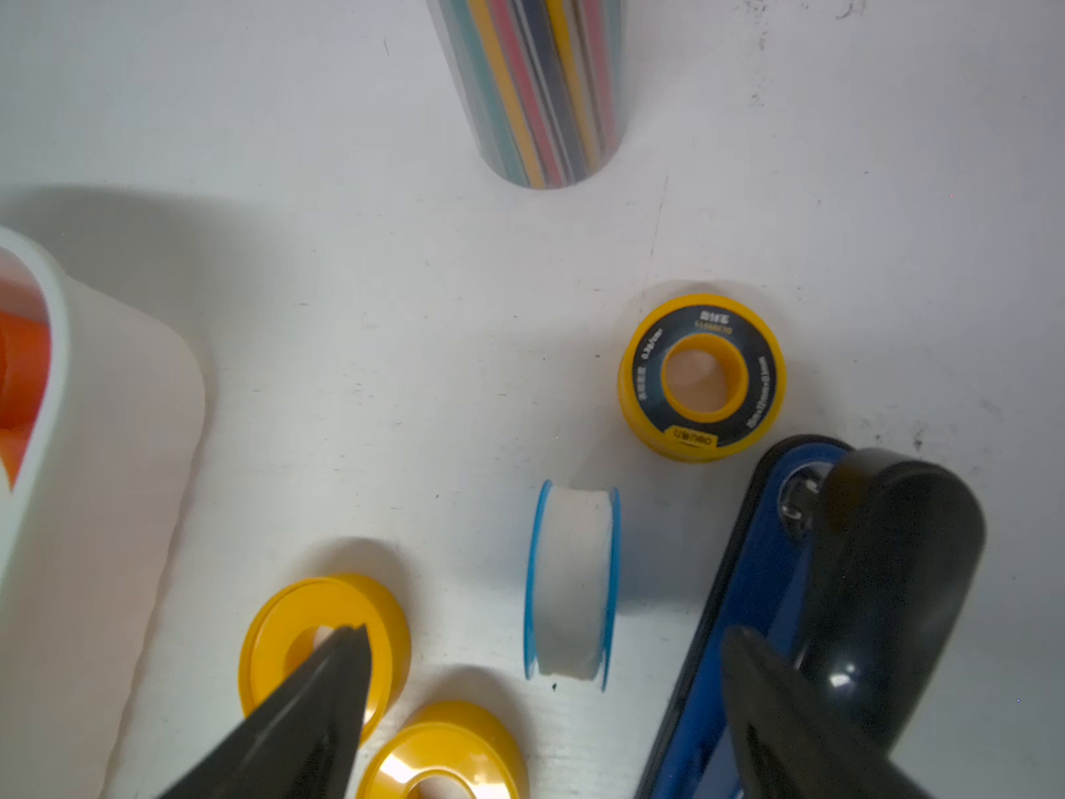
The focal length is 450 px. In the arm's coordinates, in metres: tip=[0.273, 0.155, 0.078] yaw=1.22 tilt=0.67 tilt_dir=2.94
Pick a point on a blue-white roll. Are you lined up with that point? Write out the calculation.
Blue-white roll: at (572, 582)
Spot straight below the gripper: (547, 624)
Error right in the picture: about 0.006 m
Error up in the picture: about 0.010 m
Picture right, in the arm's axes = (cos(yaw), sin(yaw)) = (cos(1.22), sin(1.22)) = (0.344, 0.939)
Picture up, in the arm's axes = (-sin(yaw), cos(yaw)) = (-0.939, 0.344)
Move = error right * picture right + error up * picture up = 0.006 * (0.344, 0.939) + 0.010 * (-0.939, 0.344) = (-0.007, 0.009) m
New position = tip + move = (0.273, 0.155) + (-0.007, 0.009) = (0.266, 0.164) m
Length of the move = sqrt((-0.007)^2 + 0.009^2) = 0.011 m
Lined up (within 0.02 m)? 0.011 < 0.02, so yes
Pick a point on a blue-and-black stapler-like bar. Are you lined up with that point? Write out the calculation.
Blue-and-black stapler-like bar: at (707, 692)
Spot straight below the gripper: (547, 624)
Error right in the picture: about 0.049 m
Error up in the picture: about -0.028 m
Picture right, in the arm's axes = (cos(yaw), sin(yaw)) = (cos(1.22), sin(1.22)) = (0.344, 0.939)
Picture up, in the arm's axes = (-sin(yaw), cos(yaw)) = (-0.939, 0.344)
Move = error right * picture right + error up * picture up = 0.049 * (0.344, 0.939) + (-0.028) * (-0.939, 0.344) = (0.043, 0.036) m
New position = tip + move = (0.273, 0.155) + (0.043, 0.036) = (0.316, 0.191) m
Length of the move = sqrt(0.043^2 + 0.036^2) = 0.056 m
Lined up (within 0.02 m)? 0.056 >= 0.02, so no
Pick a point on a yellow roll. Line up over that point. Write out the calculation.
Yellow roll: at (280, 643)
Spot straight below the gripper: (547, 624)
Error right in the picture: about -0.098 m
Error up in the picture: about -0.019 m
Picture right, in the arm's axes = (cos(yaw), sin(yaw)) = (cos(1.22), sin(1.22)) = (0.344, 0.939)
Picture up, in the arm's axes = (-sin(yaw), cos(yaw)) = (-0.939, 0.344)
Move = error right * picture right + error up * picture up = -0.098 * (0.344, 0.939) + (-0.019) * (-0.939, 0.344) = (-0.016, -0.099) m
New position = tip + move = (0.273, 0.155) + (-0.016, -0.099) = (0.257, 0.056) m
Length of the move = sqrt((-0.016)^2 + (-0.099)^2) = 0.100 m
Lined up already (within 0.02 m)? 0.100 >= 0.02, so no
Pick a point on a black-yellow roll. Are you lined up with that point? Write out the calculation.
Black-yellow roll: at (701, 376)
Spot straight below the gripper: (547, 624)
Error right in the picture: about 0.054 m
Error up in the picture: about 0.071 m
Picture right, in the arm's axes = (cos(yaw), sin(yaw)) = (cos(1.22), sin(1.22)) = (0.344, 0.939)
Picture up, in the arm's axes = (-sin(yaw), cos(yaw)) = (-0.939, 0.344)
Move = error right * picture right + error up * picture up = 0.054 * (0.344, 0.939) + 0.071 * (-0.939, 0.344) = (-0.048, 0.075) m
New position = tip + move = (0.273, 0.155) + (-0.048, 0.075) = (0.225, 0.230) m
Length of the move = sqrt((-0.048)^2 + 0.075^2) = 0.089 m
Lined up (within 0.02 m)? 0.089 >= 0.02, so no
